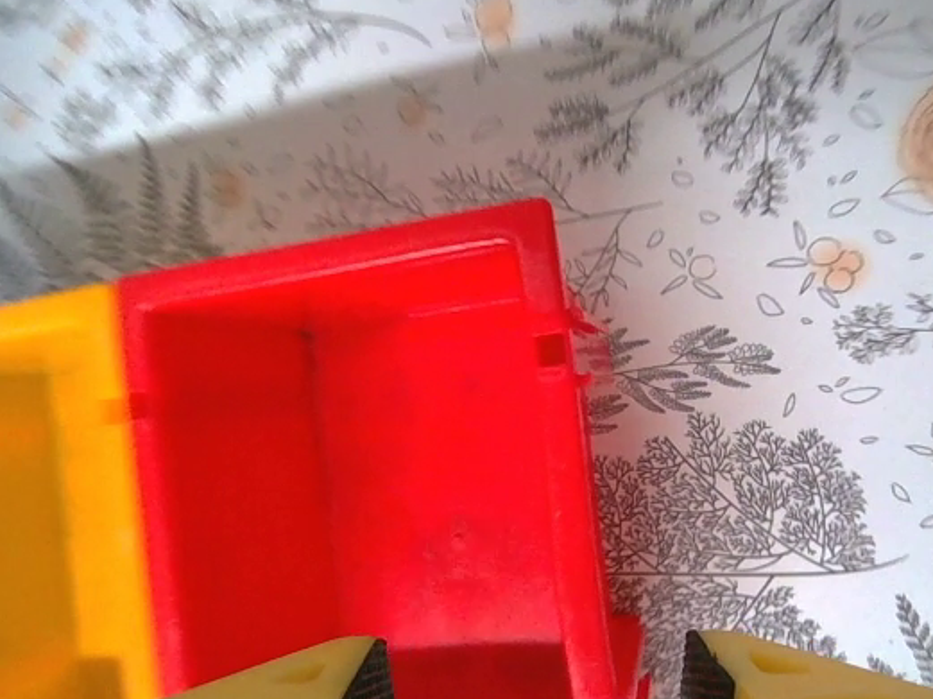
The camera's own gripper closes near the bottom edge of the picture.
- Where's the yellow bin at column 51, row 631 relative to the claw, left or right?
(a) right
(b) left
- (b)
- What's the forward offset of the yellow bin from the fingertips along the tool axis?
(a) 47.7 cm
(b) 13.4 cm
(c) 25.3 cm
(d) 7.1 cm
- (b)
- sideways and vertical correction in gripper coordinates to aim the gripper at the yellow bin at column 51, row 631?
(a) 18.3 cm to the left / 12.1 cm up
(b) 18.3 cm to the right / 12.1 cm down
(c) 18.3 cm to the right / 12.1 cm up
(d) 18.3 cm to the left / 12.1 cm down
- (d)
